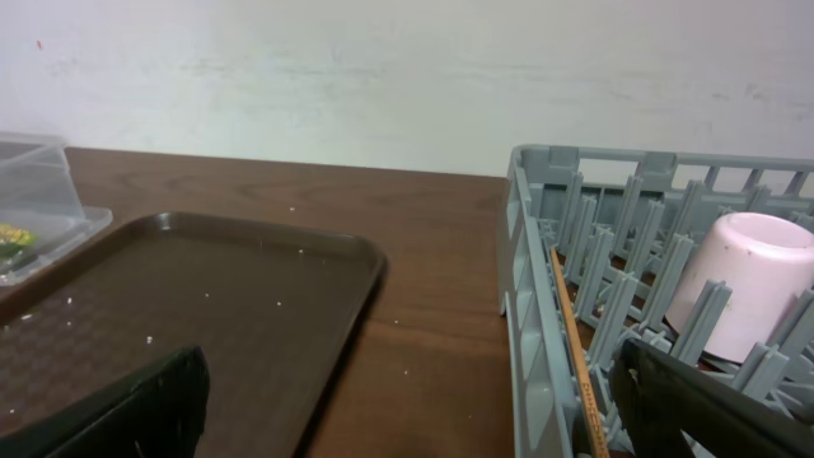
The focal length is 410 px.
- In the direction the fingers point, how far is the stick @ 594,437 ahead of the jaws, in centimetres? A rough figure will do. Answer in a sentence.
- To be level with the stick @ 594,437, the gripper must still advance 3 centimetres.
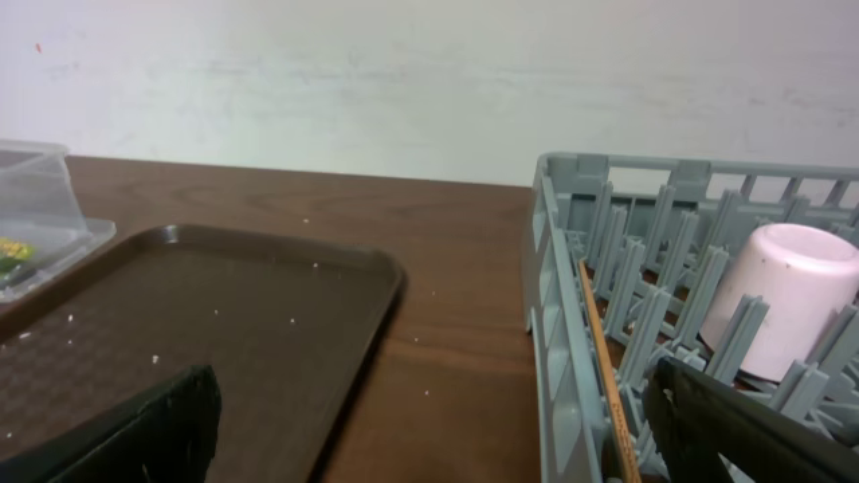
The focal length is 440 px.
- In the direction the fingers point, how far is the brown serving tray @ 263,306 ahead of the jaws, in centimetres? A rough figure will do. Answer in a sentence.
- To be level with the brown serving tray @ 263,306, the gripper must still advance 25 centimetres.
